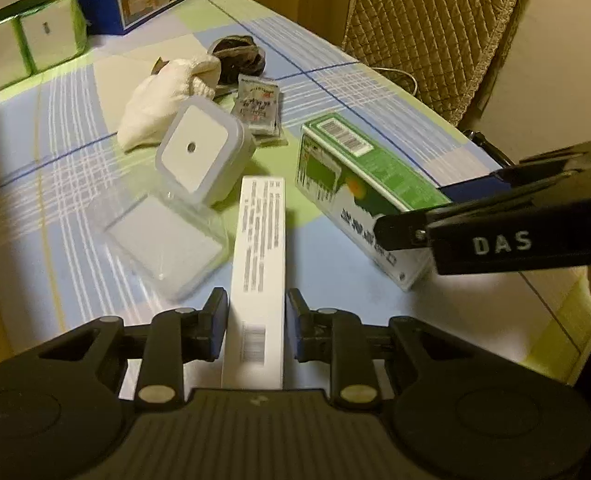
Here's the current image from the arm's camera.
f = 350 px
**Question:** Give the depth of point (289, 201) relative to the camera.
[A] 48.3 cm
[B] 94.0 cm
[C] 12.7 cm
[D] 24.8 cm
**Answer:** [D] 24.8 cm

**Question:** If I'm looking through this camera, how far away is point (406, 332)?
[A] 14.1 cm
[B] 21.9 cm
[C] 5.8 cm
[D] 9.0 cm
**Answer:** [D] 9.0 cm

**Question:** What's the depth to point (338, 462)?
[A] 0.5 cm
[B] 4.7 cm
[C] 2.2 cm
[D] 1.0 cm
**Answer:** [B] 4.7 cm

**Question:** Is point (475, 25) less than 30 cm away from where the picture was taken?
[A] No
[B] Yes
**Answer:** [A] No

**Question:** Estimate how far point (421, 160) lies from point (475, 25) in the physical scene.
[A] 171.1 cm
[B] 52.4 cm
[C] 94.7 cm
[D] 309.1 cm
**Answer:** [B] 52.4 cm

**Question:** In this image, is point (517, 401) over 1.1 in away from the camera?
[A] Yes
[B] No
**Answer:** [A] Yes

